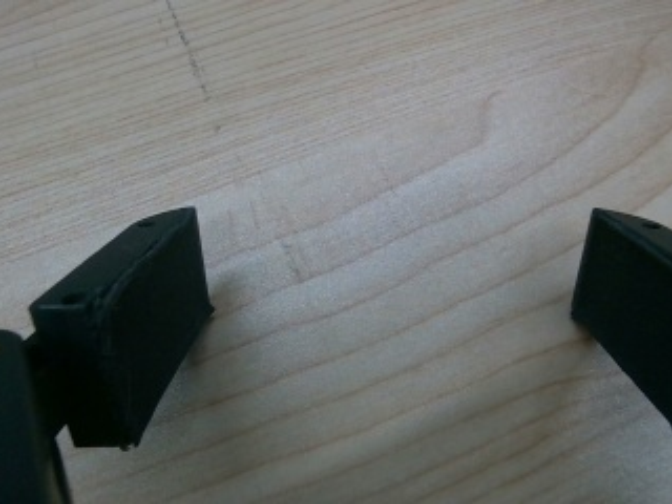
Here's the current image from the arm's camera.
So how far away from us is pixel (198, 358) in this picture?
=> 9.7 centimetres
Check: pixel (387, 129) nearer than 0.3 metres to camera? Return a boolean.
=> true
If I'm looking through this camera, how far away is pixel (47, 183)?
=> 11.5 centimetres
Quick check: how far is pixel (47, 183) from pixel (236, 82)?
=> 5.4 centimetres
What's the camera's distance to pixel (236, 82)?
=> 12.7 centimetres
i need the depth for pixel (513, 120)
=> 11.9 centimetres
